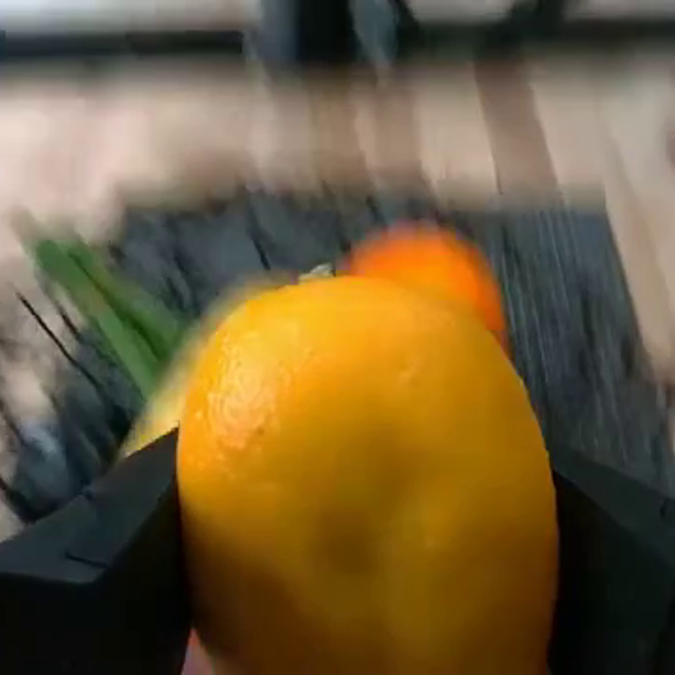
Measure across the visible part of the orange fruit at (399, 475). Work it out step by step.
Actual size ~ 4.8 cm
Edge pixels: (179, 475), (550, 475)
Apparent size = 550 - 179 = 371 px
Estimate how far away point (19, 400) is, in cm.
37.6
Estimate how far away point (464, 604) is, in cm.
7.0
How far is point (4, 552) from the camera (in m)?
0.060
